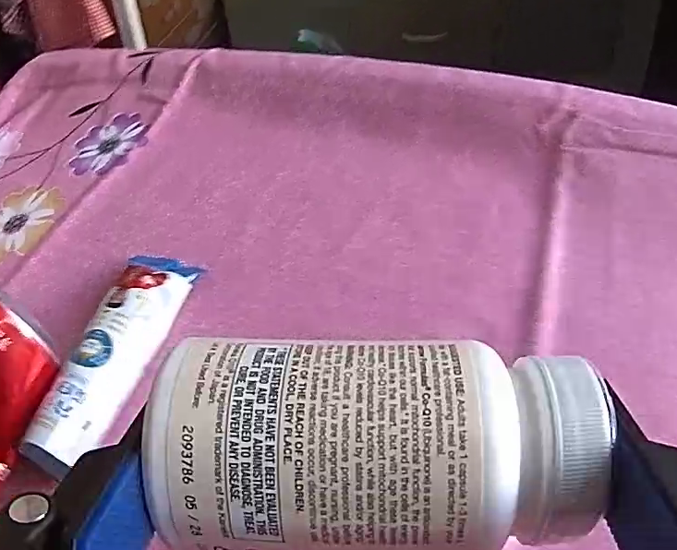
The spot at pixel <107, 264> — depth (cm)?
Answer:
Approximately 29 cm.
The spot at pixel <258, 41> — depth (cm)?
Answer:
Approximately 175 cm.
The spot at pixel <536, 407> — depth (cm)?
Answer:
Approximately 9 cm.
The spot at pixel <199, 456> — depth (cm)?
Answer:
Approximately 9 cm.
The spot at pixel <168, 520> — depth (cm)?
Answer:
Approximately 9 cm.
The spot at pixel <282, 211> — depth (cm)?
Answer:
Approximately 30 cm.
